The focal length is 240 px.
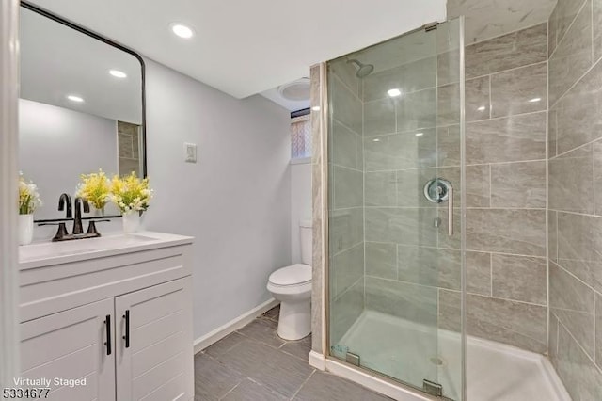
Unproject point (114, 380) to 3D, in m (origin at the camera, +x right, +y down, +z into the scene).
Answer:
(-0.78, 0.75, 1.01)

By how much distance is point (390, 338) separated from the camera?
168cm

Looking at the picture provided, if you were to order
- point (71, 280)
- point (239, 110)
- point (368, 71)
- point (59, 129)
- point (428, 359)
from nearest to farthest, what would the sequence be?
1. point (71, 280)
2. point (59, 129)
3. point (428, 359)
4. point (368, 71)
5. point (239, 110)

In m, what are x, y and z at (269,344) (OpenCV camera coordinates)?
(-0.24, 1.10, 1.86)

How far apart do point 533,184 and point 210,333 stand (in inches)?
100

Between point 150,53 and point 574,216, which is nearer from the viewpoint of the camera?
point 574,216

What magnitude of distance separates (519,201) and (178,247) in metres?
2.19

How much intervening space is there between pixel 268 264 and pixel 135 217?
1.34m

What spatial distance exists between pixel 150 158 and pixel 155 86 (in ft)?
1.58

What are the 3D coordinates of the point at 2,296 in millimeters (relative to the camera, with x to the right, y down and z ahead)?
(-380, 123, 308)

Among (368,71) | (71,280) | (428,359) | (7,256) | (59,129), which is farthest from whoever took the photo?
(368,71)

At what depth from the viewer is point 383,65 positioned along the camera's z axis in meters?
1.68

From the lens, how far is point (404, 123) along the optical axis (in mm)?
1722

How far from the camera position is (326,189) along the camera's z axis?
1.69 m

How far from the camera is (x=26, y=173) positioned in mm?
1140

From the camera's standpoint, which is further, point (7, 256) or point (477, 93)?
point (477, 93)

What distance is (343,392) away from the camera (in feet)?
4.70

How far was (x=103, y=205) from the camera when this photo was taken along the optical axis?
4.40 ft

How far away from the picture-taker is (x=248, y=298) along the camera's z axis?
223cm

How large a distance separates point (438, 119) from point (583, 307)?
119cm

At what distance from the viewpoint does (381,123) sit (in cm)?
183

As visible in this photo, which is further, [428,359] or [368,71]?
[368,71]

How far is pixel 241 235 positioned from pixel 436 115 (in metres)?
1.77
